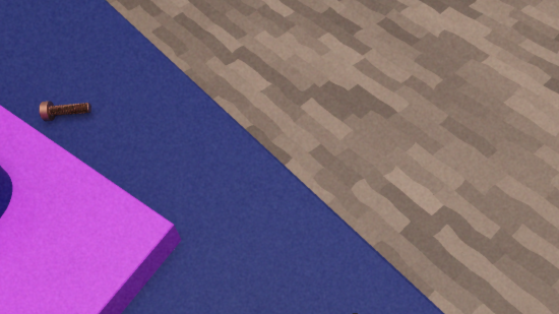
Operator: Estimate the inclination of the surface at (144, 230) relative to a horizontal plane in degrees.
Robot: 0°
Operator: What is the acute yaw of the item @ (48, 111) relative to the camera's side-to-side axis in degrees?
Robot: 5°
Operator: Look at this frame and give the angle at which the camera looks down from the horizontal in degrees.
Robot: 57°
